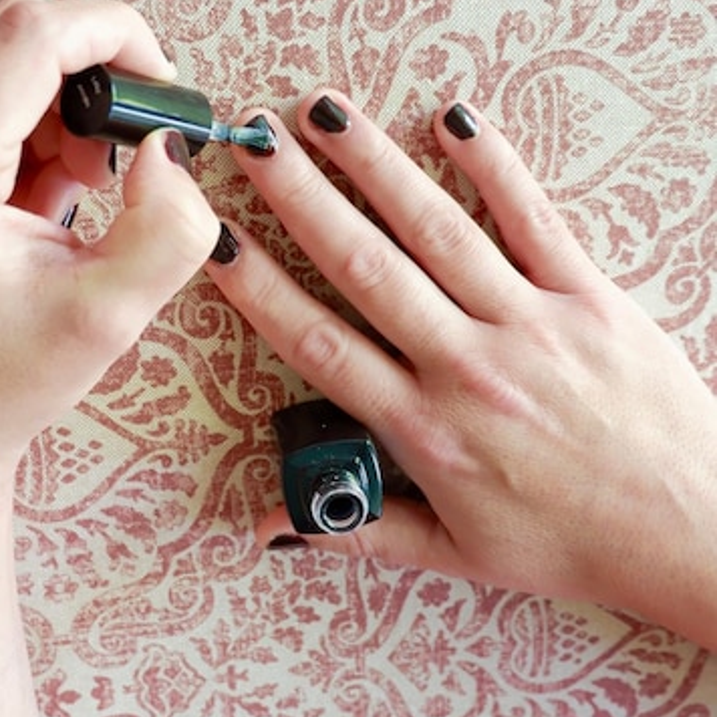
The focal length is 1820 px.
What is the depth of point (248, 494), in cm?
66.2
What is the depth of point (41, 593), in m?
0.663
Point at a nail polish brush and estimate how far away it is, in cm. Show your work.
Pixel: (150, 111)
Edge pixels: (61, 95), (274, 137)
Apparent size = sqrt((274 - 61)^2 + (137 - 95)^2) = 217 px
Actual size ≈ 6.6 cm
Depth = focal length * actual size / apparent size = 1820 * 6.6 / 217 = 55.4 cm
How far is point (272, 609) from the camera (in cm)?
67.1
